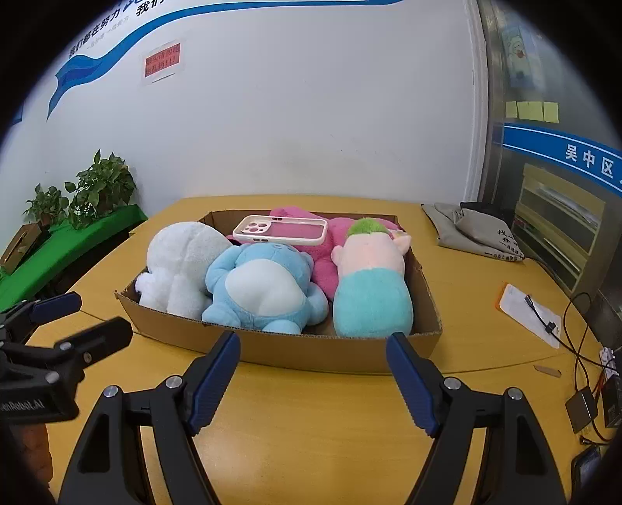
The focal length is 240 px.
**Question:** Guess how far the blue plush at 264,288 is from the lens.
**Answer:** 11.0 inches

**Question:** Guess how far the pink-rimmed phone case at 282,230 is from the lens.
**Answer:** 15.6 inches

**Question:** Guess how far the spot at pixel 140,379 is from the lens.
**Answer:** 9.7 inches

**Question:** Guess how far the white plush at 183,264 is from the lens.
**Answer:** 12.0 inches

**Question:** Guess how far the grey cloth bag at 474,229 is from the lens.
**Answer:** 22.4 inches

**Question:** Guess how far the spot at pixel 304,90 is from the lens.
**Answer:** 28.5 inches

